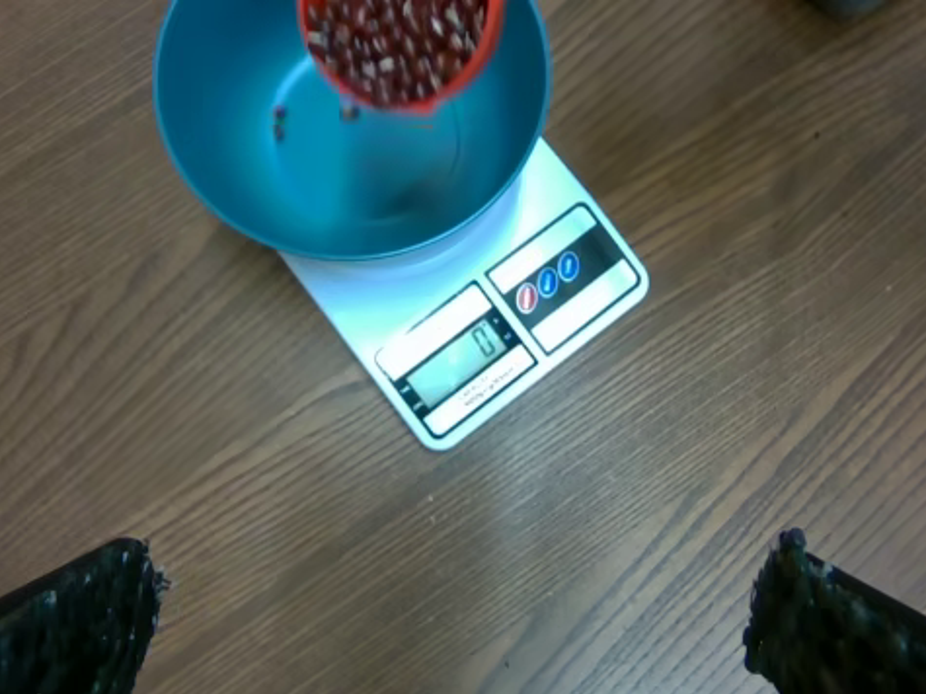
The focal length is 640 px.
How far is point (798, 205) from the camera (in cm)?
37.2
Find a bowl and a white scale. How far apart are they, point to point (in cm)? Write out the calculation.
Bowl: pixel (340, 188), depth ≈ 33.0 cm
White scale: pixel (461, 314), depth ≈ 33.6 cm
Gap across the image ≈ 9.1 cm
Depth gap = 33.6 - 33.0 = 0.6 cm
Total distance = √(gap across the image² + depth gap²) = √(9.1² + 0.6²) = 9.1 cm
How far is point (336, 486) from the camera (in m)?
0.34
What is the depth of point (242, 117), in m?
0.32
